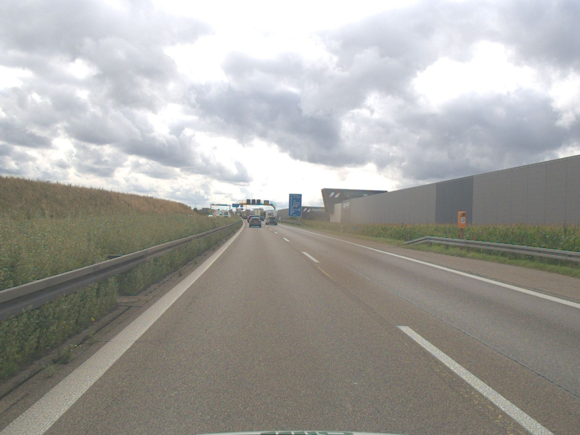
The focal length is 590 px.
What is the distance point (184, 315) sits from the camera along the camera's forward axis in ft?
29.4

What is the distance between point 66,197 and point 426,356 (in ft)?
258

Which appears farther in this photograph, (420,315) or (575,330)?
(420,315)

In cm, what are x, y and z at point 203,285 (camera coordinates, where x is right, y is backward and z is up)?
(-195, -1310, -145)

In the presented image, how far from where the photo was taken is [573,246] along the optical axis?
24.5 m

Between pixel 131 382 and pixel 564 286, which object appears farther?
pixel 564 286

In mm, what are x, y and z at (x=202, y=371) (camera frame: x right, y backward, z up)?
(-884, -5903, -1484)

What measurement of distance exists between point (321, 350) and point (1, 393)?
3.40 meters

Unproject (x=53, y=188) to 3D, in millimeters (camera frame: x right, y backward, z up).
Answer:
(-31704, -77644, 3709)

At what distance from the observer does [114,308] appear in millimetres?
9423

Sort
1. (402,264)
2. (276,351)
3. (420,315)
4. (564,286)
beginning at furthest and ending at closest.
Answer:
(402,264)
(564,286)
(420,315)
(276,351)

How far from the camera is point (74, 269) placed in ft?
25.9

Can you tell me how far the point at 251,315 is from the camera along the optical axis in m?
9.13

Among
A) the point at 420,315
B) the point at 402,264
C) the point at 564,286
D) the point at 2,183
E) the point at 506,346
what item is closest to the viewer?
the point at 506,346

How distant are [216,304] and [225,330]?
8.00 ft

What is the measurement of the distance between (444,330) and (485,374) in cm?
226

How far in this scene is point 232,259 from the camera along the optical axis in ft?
68.6

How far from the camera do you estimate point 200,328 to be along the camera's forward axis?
8056mm

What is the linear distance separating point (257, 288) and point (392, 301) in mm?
3065

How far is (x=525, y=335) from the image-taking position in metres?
7.91

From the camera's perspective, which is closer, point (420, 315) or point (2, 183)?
point (420, 315)

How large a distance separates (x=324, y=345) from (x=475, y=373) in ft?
6.03

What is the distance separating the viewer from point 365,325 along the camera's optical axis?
326 inches
